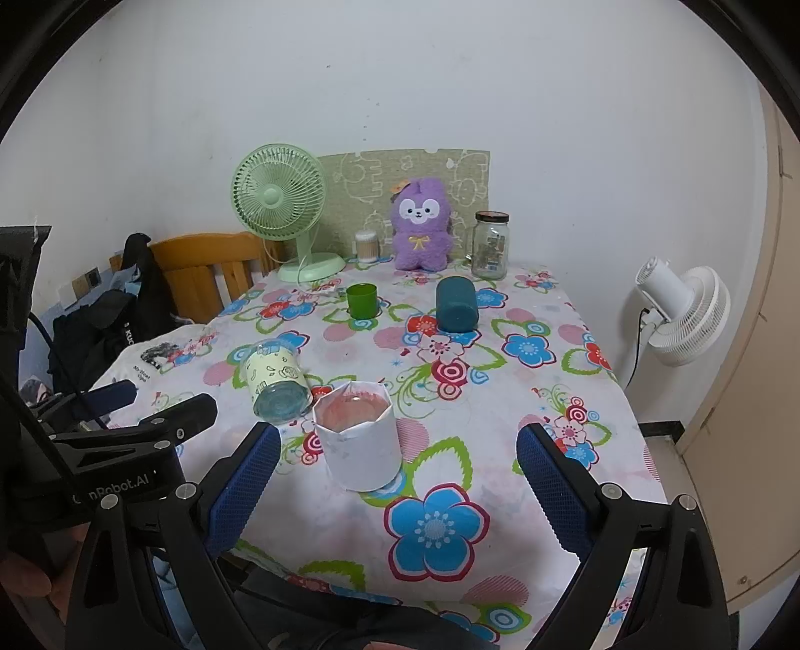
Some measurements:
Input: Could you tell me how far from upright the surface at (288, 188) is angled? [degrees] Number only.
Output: 1
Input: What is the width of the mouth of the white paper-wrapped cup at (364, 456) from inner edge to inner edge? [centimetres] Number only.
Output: 5.2
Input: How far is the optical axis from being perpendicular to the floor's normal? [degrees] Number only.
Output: 30
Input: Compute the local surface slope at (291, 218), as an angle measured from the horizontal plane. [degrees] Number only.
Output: 69
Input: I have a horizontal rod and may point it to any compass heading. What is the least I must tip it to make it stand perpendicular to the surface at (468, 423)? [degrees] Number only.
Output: 90
